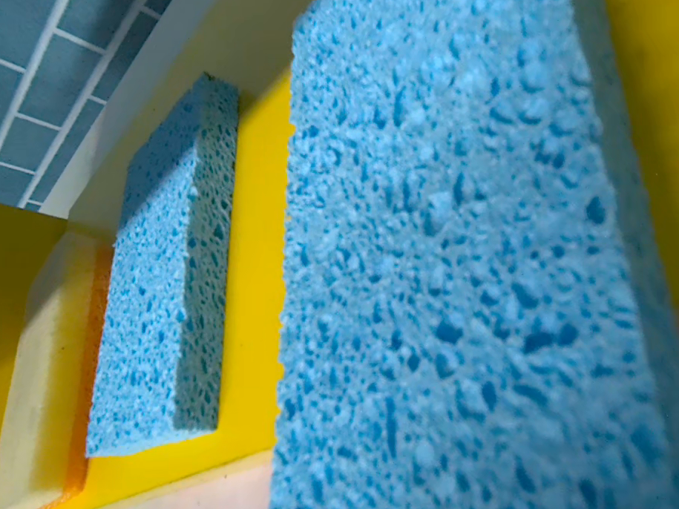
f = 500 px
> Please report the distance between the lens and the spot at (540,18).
7.5 cm.
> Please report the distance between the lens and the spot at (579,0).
7.3 cm.
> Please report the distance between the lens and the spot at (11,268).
37.6 cm.
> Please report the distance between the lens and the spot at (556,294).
6.2 cm.
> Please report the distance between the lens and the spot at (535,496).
5.8 cm.
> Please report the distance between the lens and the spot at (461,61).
8.6 cm.
